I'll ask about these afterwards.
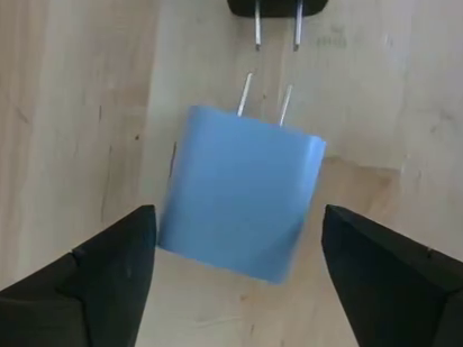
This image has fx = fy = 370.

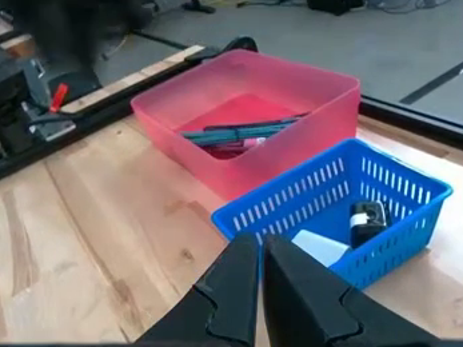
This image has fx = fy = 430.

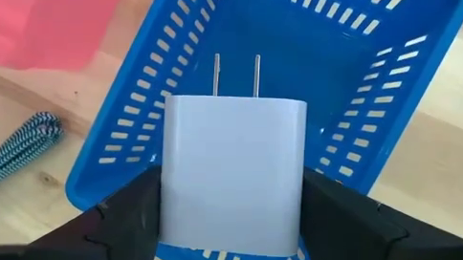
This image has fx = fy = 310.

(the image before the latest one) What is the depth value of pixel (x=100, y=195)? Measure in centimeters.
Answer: 53.7 centimetres
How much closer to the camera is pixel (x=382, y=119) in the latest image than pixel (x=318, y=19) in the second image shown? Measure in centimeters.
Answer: 336.9 centimetres
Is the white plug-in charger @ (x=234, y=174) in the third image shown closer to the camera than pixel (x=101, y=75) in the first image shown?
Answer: yes
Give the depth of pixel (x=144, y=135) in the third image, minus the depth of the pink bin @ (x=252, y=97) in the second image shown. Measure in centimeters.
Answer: -48.2 centimetres
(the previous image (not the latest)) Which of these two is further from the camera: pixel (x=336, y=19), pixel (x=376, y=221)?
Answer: pixel (x=336, y=19)
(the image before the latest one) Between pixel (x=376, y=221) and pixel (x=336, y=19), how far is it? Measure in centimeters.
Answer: 337.1 centimetres
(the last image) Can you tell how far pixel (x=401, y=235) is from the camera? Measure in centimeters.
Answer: 6.5 centimetres
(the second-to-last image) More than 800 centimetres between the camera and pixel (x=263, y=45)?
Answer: no
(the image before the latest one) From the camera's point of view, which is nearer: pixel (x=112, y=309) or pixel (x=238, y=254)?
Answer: pixel (x=238, y=254)
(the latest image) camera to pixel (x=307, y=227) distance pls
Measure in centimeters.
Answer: 9.6 centimetres
